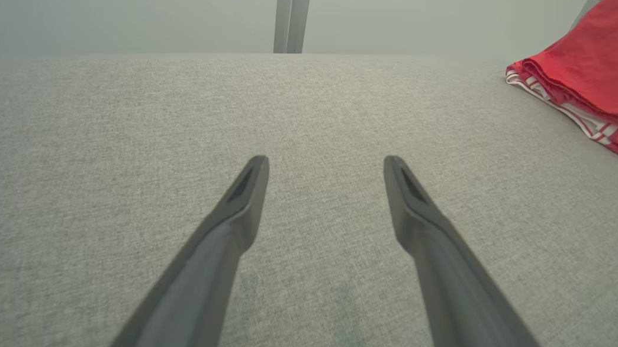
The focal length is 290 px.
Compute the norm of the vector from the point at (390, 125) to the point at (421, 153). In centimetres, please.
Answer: 4.0 centimetres
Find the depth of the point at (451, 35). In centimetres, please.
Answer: 80.4 centimetres
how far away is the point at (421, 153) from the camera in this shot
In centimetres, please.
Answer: 23.2 centimetres
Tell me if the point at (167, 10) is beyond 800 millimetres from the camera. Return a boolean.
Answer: False
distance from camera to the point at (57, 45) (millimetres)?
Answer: 498 millimetres
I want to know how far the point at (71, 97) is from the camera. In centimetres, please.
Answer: 21.8 centimetres
